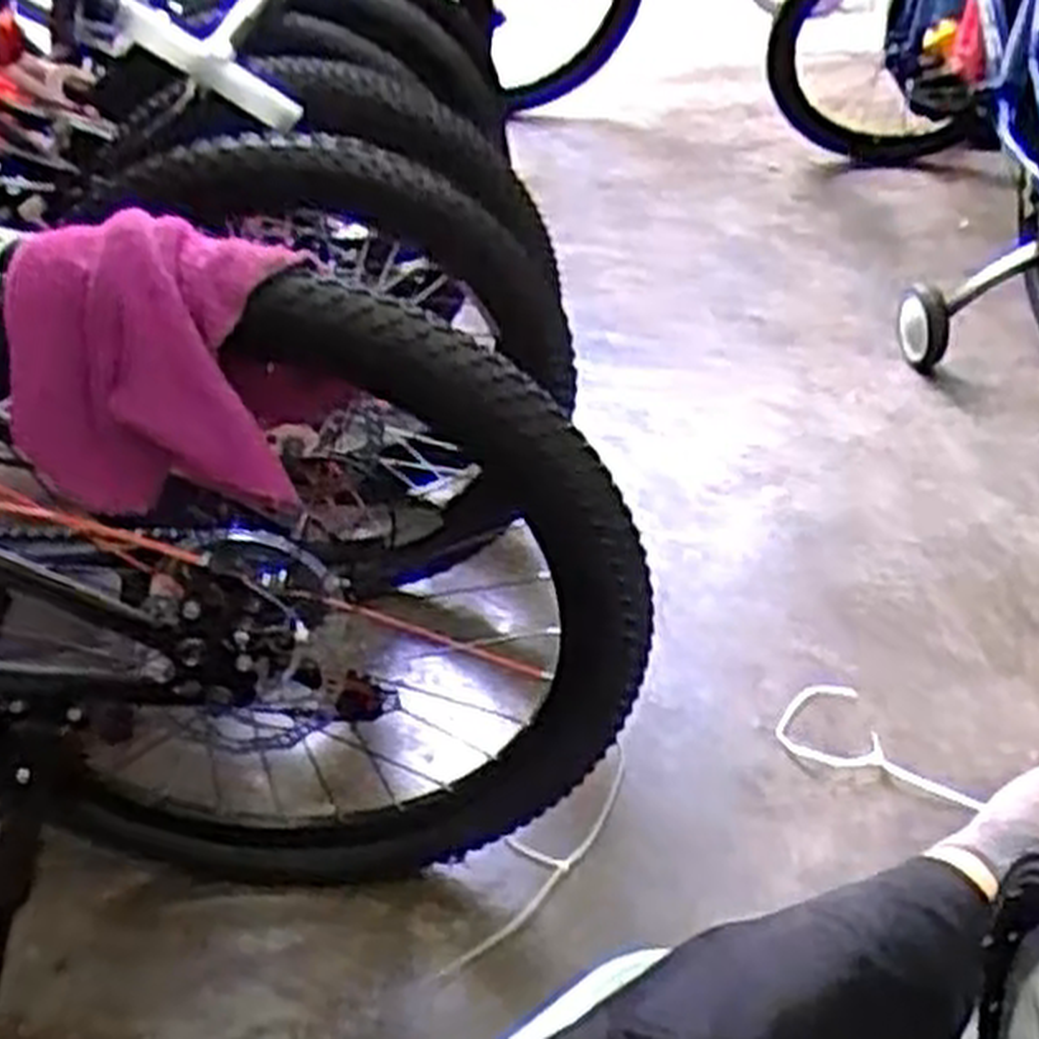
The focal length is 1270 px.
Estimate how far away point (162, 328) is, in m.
0.662
